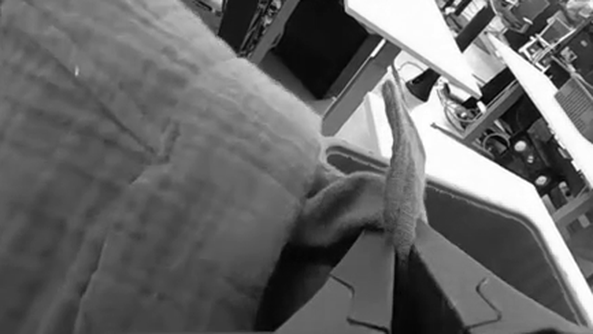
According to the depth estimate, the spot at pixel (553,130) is 2.64 meters from the camera.
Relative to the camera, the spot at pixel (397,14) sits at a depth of 2.08 meters.
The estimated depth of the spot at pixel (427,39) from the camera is 2.09 meters.
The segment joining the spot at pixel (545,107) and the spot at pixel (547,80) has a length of 0.77 meters.
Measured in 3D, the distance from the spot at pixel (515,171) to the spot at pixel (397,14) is 1.96 meters.
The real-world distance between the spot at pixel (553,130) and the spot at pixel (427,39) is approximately 1.20 meters.
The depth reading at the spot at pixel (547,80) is 3.49 meters.
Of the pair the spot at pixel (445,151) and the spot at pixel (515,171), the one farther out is the spot at pixel (515,171).
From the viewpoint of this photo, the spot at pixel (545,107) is 2.89 meters away.
